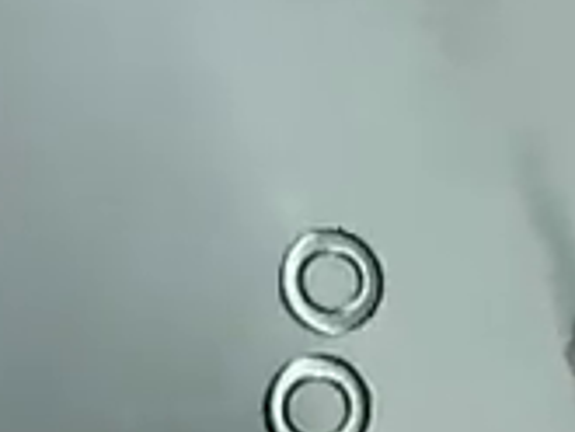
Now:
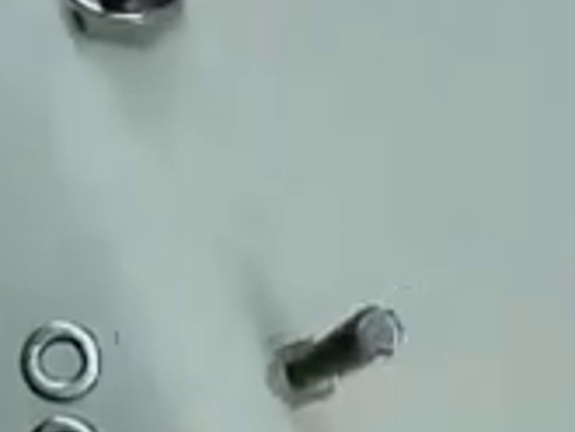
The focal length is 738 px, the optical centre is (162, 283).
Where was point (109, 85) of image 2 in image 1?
out of view
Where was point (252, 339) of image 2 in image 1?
[554, 301]
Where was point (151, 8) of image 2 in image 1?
out of view
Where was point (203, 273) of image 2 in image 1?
[506, 208]
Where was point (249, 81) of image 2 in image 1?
[559, 6]
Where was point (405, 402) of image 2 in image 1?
out of view
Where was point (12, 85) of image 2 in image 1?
out of view
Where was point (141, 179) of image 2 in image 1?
[442, 82]
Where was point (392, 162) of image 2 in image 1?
out of view
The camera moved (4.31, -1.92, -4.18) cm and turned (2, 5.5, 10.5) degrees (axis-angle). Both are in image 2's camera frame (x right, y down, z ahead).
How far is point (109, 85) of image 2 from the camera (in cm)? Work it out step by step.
In image 1: out of view, so can't triangulate
Estimated depth ≈ 20.1 cm
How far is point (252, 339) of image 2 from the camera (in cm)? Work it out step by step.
In image 1: (554, 301)
Lens distortion: too large to triangulate
Estimated depth ≈ 18.5 cm
